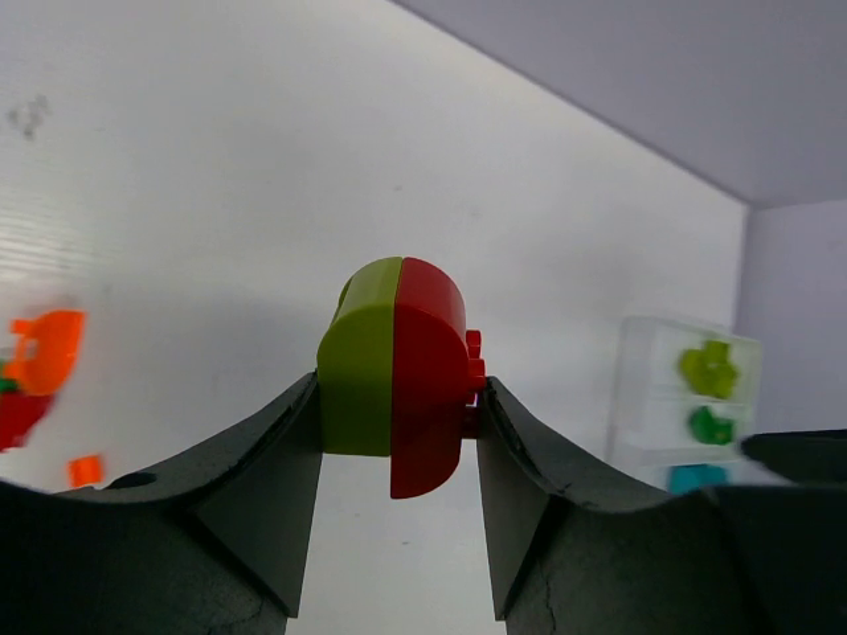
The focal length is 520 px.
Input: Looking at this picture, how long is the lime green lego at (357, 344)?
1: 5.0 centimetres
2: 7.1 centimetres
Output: 1
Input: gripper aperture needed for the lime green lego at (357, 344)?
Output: 1.8 centimetres
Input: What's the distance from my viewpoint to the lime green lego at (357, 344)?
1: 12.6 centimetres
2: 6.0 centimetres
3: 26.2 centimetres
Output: 1
